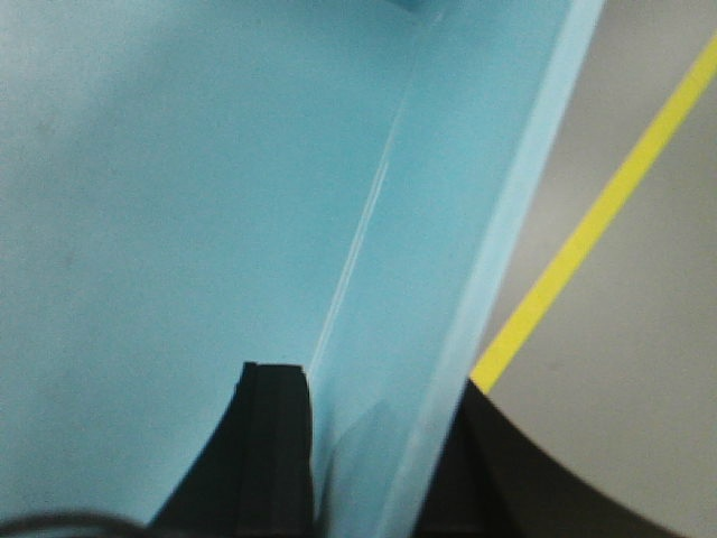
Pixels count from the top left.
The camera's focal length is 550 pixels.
What depth would a depth sensor at the camera report for pixel column 255, row 178 (centimetres)? Round it. That's 18 cm.
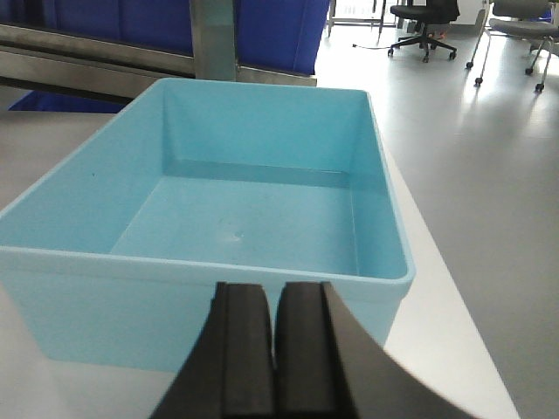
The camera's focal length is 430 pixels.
What depth would a depth sensor at the camera report for pixel column 359, row 335 (centimetres)? Round it. That's 9 cm.
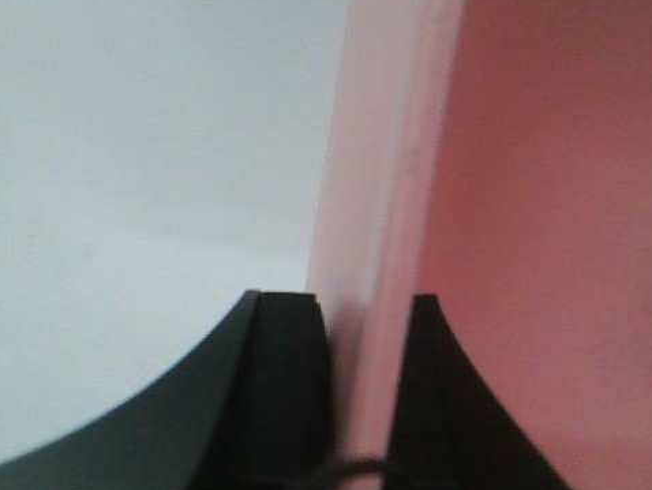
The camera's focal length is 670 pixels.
What depth would a depth sensor at the camera report for pixel column 325, row 365 (centimetres)? Round it. That's 10 cm.
